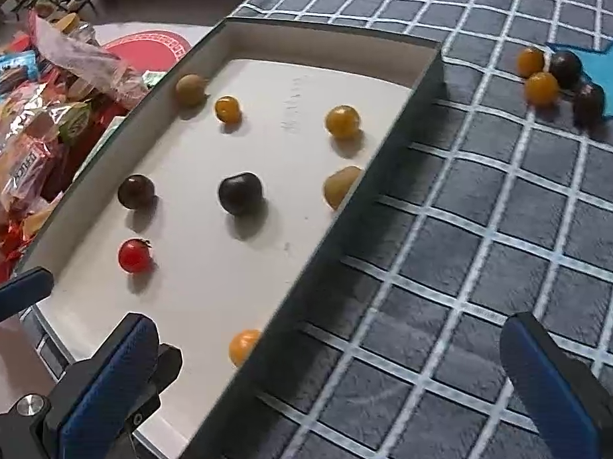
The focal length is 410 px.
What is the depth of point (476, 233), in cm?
20.8
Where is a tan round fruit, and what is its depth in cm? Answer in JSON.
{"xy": [336, 187], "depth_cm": 22.1}
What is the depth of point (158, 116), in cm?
31.9
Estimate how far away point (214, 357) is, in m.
0.20
